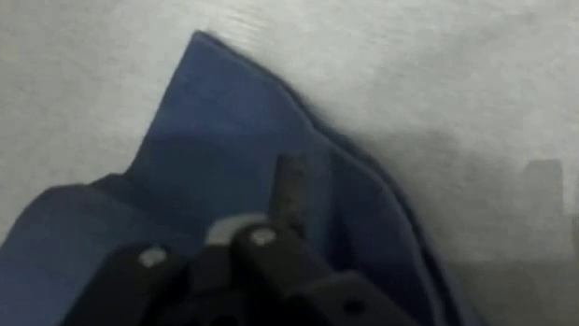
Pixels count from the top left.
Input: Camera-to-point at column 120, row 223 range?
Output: 18.6cm
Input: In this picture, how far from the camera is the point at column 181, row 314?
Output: 11.5cm
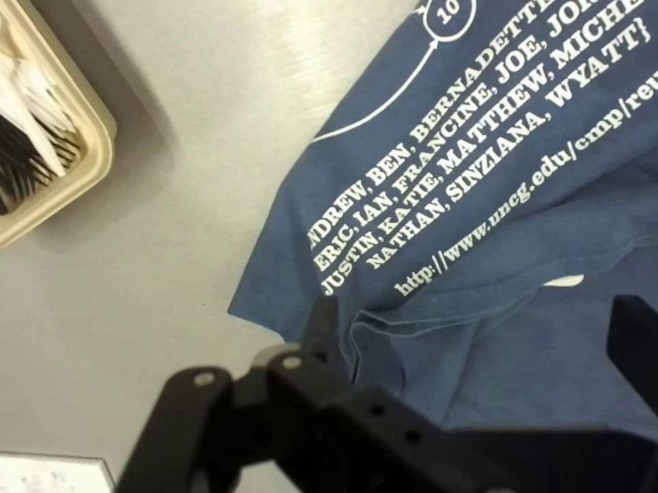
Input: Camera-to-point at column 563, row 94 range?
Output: 25.8cm
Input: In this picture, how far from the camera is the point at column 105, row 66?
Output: 33.9cm
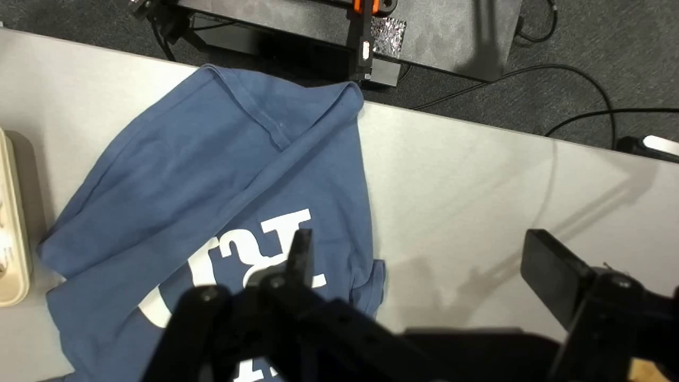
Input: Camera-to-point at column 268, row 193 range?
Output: 50.6cm
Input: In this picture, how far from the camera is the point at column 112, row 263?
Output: 49.7cm
